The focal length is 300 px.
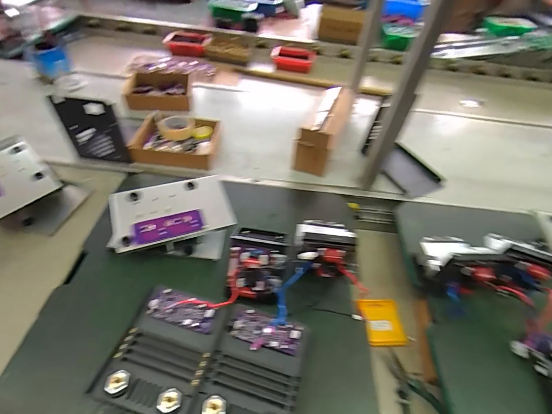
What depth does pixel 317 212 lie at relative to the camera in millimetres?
783

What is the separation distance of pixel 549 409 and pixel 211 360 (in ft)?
1.869

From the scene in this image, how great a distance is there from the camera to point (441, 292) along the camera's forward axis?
23.90 inches

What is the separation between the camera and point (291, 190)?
2.651ft

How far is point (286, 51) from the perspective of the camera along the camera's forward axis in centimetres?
164.6

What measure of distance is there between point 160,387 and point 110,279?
0.238m

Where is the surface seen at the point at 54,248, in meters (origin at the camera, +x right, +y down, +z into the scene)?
(-0.479, 0.089, 0.649)

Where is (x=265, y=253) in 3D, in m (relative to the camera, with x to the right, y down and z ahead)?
(-0.020, 0.086, 0.556)

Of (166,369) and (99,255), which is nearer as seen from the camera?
(166,369)

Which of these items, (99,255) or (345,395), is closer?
(345,395)

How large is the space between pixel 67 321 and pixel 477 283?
0.759 meters

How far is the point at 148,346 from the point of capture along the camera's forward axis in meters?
0.495

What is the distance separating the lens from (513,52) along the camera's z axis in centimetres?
181.3

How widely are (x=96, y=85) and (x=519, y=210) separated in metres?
1.514

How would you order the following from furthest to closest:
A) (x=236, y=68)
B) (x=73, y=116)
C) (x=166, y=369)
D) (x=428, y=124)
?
(x=236, y=68) > (x=428, y=124) > (x=73, y=116) > (x=166, y=369)

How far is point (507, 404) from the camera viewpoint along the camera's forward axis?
1.664 ft

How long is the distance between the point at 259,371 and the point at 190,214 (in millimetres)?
330

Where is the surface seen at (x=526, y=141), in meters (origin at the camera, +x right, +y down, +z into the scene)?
(0.968, -0.253, 1.158)

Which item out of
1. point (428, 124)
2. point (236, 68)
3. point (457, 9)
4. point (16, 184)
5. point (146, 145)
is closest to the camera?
point (457, 9)

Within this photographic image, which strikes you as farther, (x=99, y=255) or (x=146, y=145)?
(x=146, y=145)

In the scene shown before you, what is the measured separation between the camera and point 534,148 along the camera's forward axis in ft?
3.717

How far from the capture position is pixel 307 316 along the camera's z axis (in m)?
0.551

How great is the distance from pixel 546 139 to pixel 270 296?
1320 millimetres
